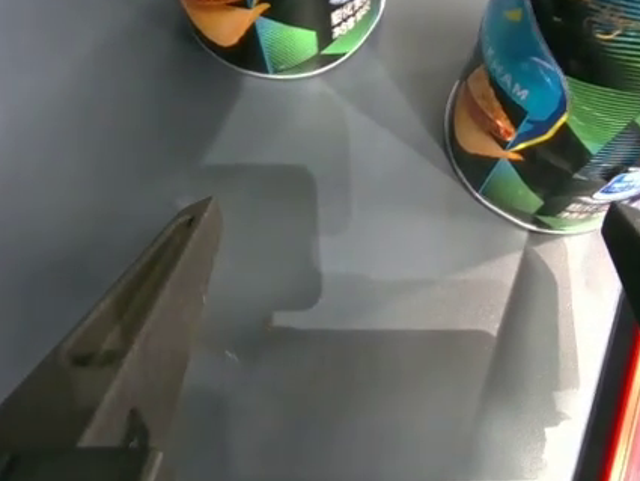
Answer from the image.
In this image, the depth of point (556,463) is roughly 0.124m.
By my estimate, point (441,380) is 0.128m from the camera.
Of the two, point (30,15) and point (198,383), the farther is point (30,15).
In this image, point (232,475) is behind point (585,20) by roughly 0.048m.
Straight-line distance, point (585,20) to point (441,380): 0.091m.
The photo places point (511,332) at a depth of 0.131m.
